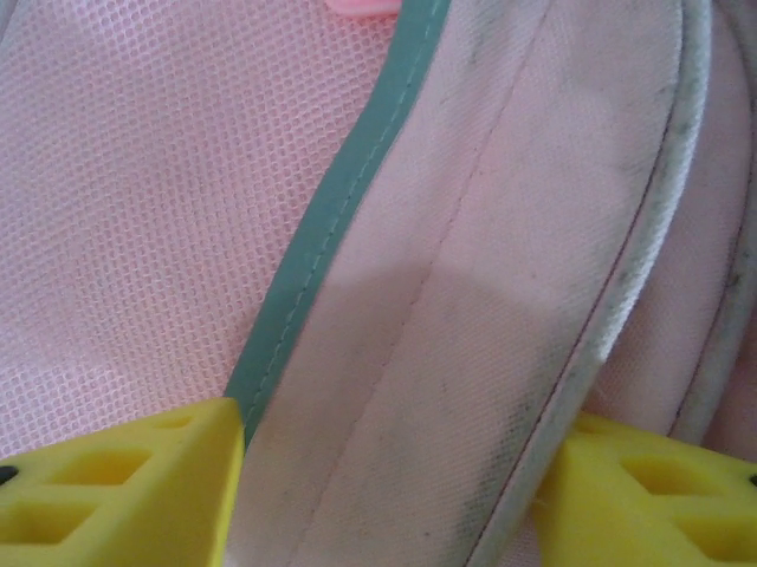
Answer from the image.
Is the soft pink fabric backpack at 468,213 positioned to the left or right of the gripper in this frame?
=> Hmm, right.
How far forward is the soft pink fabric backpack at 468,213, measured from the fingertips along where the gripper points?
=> Approximately 1.5 centimeters.
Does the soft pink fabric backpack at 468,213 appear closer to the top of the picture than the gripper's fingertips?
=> Yes.
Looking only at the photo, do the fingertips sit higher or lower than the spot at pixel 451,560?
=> The fingertips are higher in the photo.
